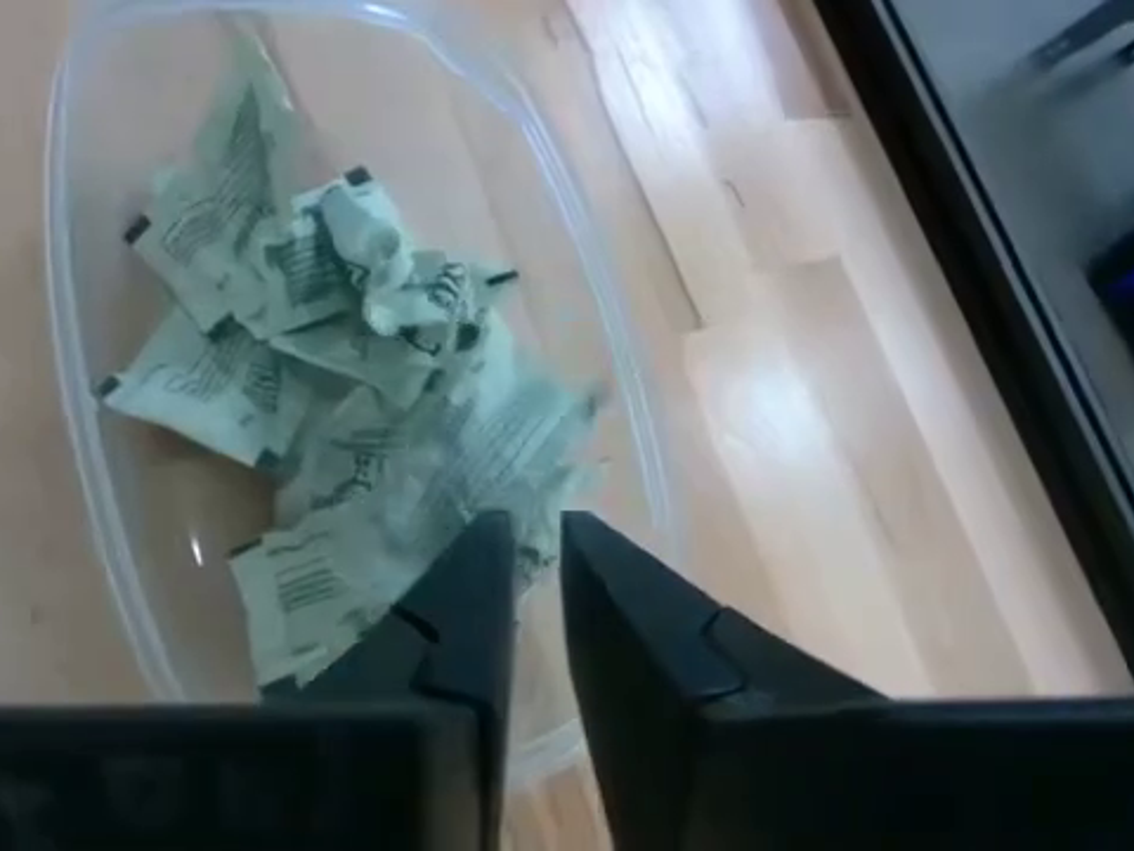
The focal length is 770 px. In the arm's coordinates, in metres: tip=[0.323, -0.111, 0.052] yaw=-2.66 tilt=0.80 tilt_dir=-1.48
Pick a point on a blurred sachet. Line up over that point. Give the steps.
Blurred sachet: at (520, 438)
Spot straight below the gripper: (416, 608)
Error right in the picture ≈ 0.007 m
Error up in the picture ≈ 0.026 m
Picture right, in the arm's axes = (cos(yaw), sin(yaw)) = (cos(-2.66), sin(-2.66)) = (-0.886, -0.463)
Picture up, in the arm's axes = (-sin(yaw), cos(yaw)) = (0.463, -0.886)
Move = error right × picture right + error up × picture up = 0.007 × (-0.886, -0.463) + 0.026 × (0.463, -0.886) = (0.006, -0.026) m
New position = tip + move = (0.323, -0.111) + (0.006, -0.026) = (0.329, -0.137) m
Distance to move = √(0.006² + (-0.026)²) = 0.027 m
Lined up to begin with (within 0.02 m)? 0.027 ≥ 0.02, so no
